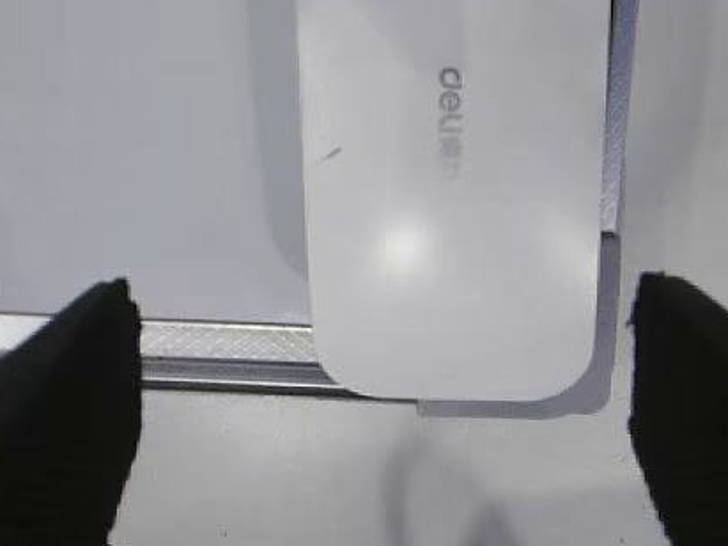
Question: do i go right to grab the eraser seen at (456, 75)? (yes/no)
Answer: Yes

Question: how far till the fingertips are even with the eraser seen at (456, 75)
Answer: 68 mm

